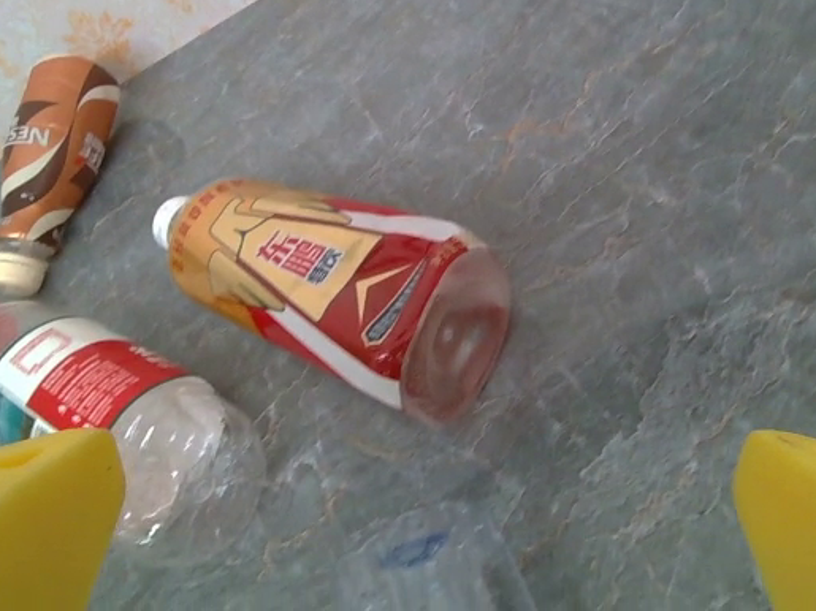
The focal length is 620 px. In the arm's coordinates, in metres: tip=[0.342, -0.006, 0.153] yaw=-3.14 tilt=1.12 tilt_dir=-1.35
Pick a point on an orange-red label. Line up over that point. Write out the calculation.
Orange-red label: pixel (333, 287)
Spot straight below the gripper: (607, 564)
Gap right in the picture ≈ -0.070 m
Gap up in the picture ≈ 0.085 m
Picture right, in the arm's axes = (cos(yaw), sin(yaw)) = (cos(-3.14), sin(-3.14)) = (-1.000, -0.002)
Picture up, in the arm's axes = (-sin(yaw), cos(yaw)) = (0.002, -1.000)
Move = gap right · picture right + gap up · picture up = -0.070 · (-1.000, -0.002) + 0.085 · (0.002, -1.000) = (0.070, -0.085) m
New position = tip + move = (0.342, -0.006) + (0.070, -0.085) = (0.412, -0.091) m
Length of the move = √(0.070² + (-0.085)²) = 0.110 m
Lined up already (within 0.02 m)? 0.110 ≥ 0.02, so no
